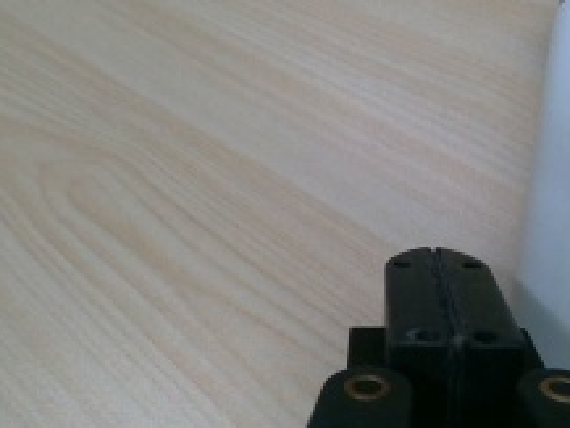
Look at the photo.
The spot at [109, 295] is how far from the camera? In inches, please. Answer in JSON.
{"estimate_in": 6.4}
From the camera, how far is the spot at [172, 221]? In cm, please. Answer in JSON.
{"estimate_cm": 16.6}
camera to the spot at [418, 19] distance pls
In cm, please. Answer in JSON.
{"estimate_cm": 16.7}
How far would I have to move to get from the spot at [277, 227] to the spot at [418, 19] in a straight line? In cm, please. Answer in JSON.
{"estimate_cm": 7.5}
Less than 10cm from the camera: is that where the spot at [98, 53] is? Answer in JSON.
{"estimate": false}
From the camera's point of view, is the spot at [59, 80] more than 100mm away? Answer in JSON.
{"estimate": true}
